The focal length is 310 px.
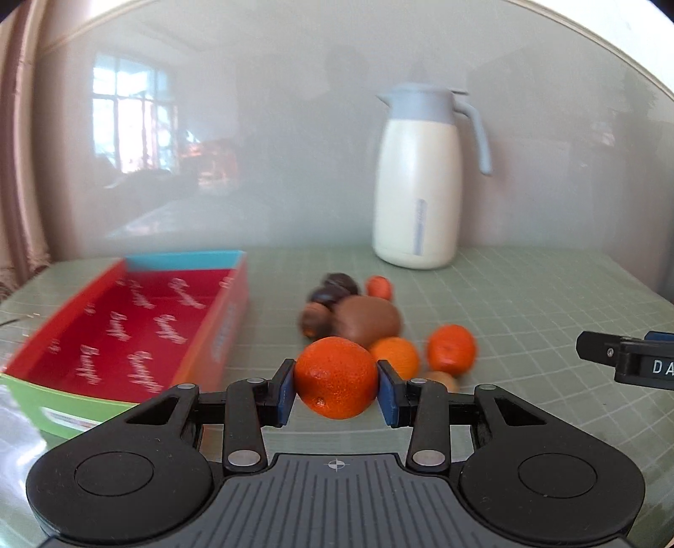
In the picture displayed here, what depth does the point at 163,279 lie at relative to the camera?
1.107ft

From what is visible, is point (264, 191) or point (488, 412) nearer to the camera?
point (488, 412)

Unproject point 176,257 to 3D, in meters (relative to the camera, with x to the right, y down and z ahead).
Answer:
(-0.186, -0.039, 0.331)

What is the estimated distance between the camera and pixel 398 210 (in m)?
0.405

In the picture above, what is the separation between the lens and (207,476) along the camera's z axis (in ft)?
0.168

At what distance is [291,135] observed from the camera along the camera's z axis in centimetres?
46.9

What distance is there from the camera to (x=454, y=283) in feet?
1.297

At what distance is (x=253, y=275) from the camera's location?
1.350ft

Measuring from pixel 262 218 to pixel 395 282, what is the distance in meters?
0.269

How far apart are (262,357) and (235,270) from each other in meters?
0.087

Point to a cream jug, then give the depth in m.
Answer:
(417, 181), 0.382 m

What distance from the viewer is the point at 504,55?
1.286 ft

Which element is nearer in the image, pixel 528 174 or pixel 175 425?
pixel 175 425

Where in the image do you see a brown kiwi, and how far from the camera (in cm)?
(367,321), 25.0 cm

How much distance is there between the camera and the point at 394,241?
425mm

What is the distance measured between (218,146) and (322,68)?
21.9 centimetres

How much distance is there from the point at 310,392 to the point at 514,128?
1.925ft

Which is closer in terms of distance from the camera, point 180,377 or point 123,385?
point 180,377

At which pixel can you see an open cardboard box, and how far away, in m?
(127, 332), 0.276 m

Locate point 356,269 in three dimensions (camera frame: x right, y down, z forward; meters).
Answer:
(0.026, -0.030, 0.435)

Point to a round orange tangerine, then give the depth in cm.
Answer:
(336, 383), 11.7 cm
